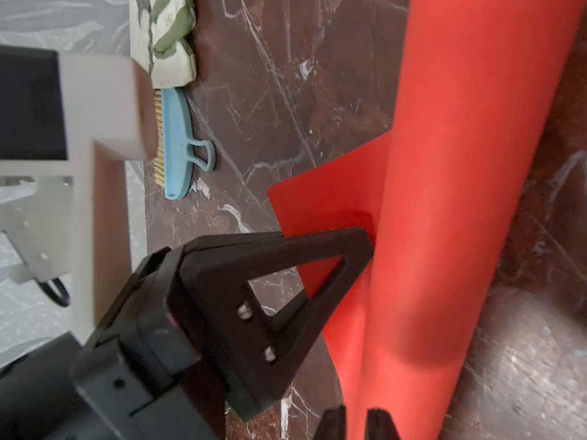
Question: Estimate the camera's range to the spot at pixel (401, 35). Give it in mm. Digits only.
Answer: 141

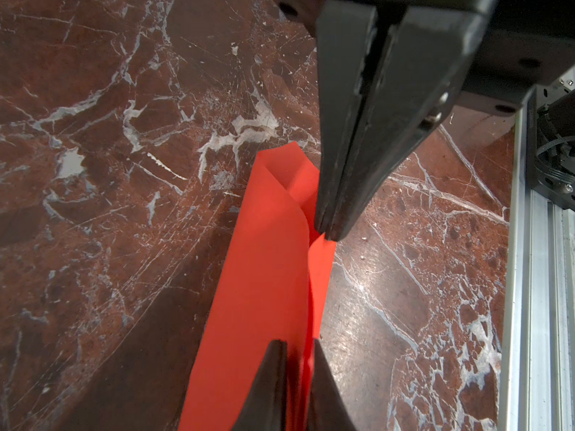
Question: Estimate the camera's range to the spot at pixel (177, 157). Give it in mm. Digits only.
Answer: 178

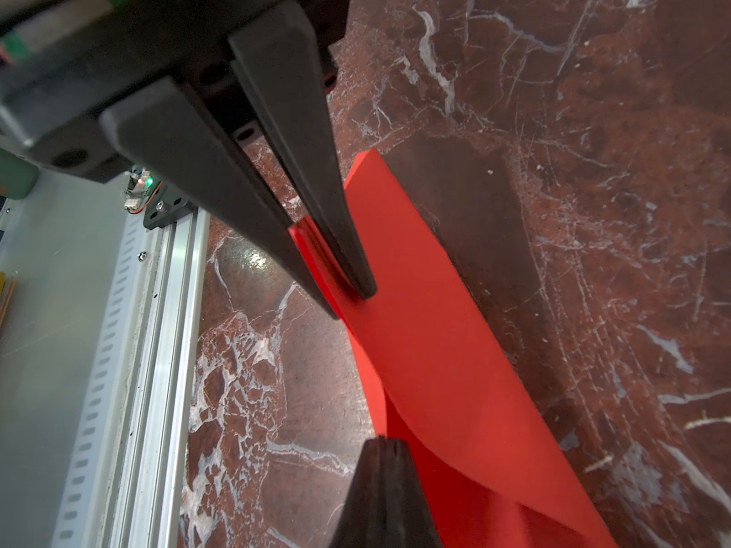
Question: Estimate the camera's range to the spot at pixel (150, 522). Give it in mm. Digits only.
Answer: 210

